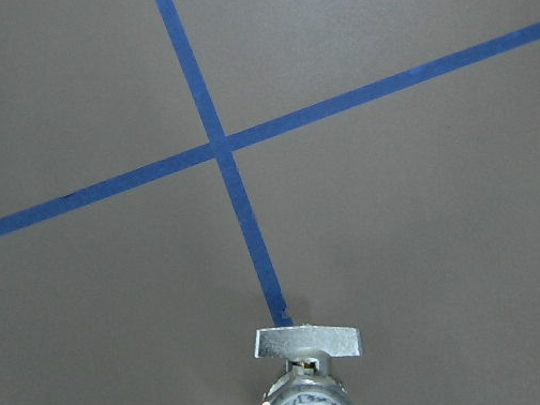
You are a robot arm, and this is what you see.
1. How far away from the viewer does the spot at pixel (365, 47) sit? Answer in centimeters.
29.7
2. Now find how far the spot at pixel (365, 47) is from the spot at pixel (286, 275). Answer in centimeters.
14.5
3. How far does the camera sit from the spot at pixel (394, 158)? Answer in centimeters.
28.7
4. How far back from the lens is the spot at pixel (310, 101)? Answer in centimeters.
29.4
5. Given 10 cm, is the spot at pixel (286, 275) nearer the camera than that?
no
6. The spot at pixel (416, 349) is how far from the camera? Answer in centimeters.
27.1
